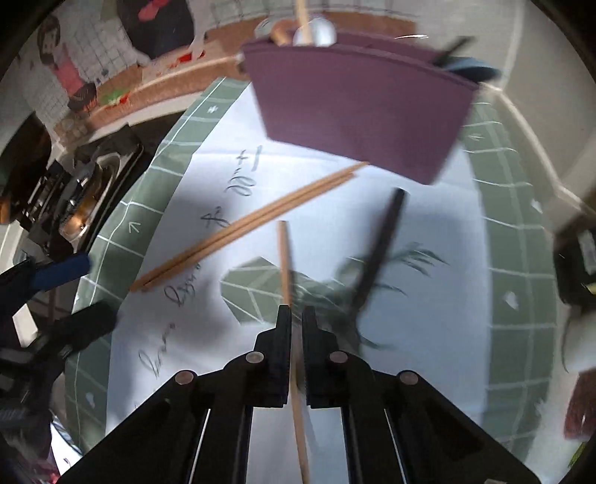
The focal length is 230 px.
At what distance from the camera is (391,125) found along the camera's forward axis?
0.142m

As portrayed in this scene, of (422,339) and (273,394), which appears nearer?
(273,394)

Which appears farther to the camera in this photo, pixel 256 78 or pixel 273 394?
pixel 256 78

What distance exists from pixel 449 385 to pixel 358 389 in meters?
0.103

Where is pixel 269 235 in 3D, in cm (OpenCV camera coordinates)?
(-2.1, -1.3, 17.3)

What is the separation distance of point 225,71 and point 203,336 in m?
0.381

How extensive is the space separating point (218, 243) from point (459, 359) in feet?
0.659

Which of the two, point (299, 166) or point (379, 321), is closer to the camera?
point (379, 321)

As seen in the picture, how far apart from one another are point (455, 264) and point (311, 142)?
16.3cm

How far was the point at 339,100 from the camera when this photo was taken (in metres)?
0.143

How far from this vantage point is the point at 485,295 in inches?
5.13

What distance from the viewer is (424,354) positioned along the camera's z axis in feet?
0.403

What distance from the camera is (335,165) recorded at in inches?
7.59

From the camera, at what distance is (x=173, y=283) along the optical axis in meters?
0.167

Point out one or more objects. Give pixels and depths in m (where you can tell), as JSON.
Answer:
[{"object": "green gridded mat", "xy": [522, 298]}, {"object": "black stick", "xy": [378, 253], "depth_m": 0.155}, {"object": "purple holder", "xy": [357, 111], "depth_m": 0.145}, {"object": "single wooden chopstick", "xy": [284, 256], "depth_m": 0.165}]

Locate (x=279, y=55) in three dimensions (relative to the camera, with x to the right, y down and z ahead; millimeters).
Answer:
(-13, -146, 123)

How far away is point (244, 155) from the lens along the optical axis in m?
0.212

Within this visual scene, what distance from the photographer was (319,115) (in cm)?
16.4
